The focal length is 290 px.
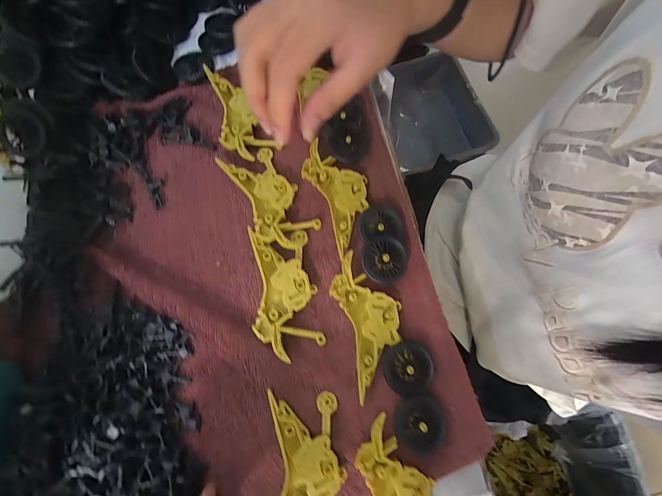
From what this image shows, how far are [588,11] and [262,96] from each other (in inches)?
10.20

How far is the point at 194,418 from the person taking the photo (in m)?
0.214

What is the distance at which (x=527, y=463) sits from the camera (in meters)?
0.797

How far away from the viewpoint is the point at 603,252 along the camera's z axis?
0.197 meters

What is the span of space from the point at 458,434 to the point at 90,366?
0.276m

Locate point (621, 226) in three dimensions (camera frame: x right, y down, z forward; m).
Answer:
(0.186, -0.014, 0.185)

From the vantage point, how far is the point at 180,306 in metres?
0.226

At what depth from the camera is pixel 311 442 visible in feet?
0.661

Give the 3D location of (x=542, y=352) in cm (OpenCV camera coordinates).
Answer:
(17.3, 8.6, 23.7)

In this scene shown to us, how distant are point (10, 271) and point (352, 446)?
29.6 cm

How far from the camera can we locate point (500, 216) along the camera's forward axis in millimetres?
294

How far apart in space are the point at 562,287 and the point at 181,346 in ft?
0.983

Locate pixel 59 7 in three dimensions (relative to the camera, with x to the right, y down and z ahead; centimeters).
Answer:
(-23.6, -20.9, 25.2)

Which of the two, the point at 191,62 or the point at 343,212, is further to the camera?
the point at 191,62

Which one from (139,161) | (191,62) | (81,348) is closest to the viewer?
(81,348)

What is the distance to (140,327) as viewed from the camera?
9.00 inches

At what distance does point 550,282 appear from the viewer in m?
0.233

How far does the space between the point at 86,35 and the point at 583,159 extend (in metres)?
0.419

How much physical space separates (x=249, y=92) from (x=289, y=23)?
45 millimetres

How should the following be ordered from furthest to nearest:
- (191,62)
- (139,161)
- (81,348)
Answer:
1. (191,62)
2. (139,161)
3. (81,348)

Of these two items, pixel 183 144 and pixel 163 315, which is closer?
pixel 163 315

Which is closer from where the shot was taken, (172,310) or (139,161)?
(172,310)

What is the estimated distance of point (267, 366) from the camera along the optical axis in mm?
215
